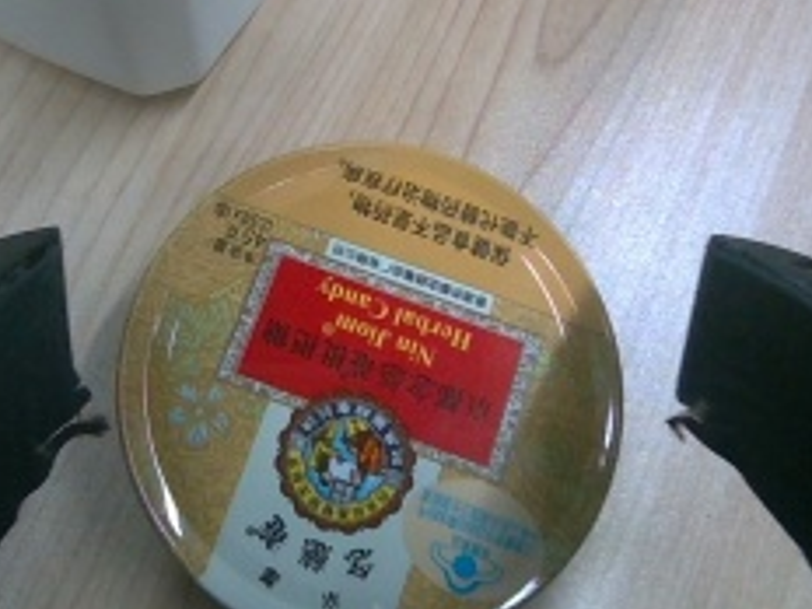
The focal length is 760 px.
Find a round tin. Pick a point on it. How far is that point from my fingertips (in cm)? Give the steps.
Where the fingertips would meet: at (376, 292), depth ≈ 11.2 cm
Round tin: at (372, 379), depth ≈ 10.5 cm
Forward = object depth - fingertip depth = 10.5 - 11.2 = -0.7 cm
Right of the fingertips ≈ -0.1 cm
Down from the fingertips ≈ 1.2 cm
Distance = sqrt(forward^2 + right^2 + down^2) = sqrt((-0.7)^2 + (-0.1)^2 + 1.2^2) = 1.4 cm
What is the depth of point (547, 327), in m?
0.11
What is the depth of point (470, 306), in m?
0.11
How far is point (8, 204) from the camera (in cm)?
13.4
